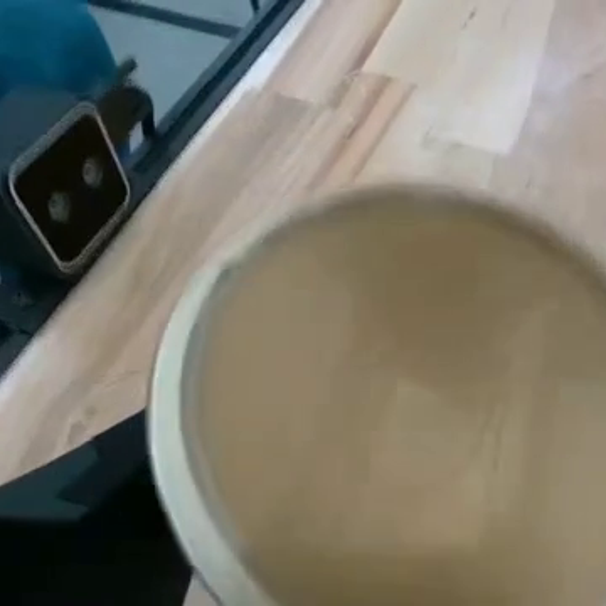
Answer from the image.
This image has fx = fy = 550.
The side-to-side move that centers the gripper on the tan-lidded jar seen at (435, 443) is 0.001 m to the right.
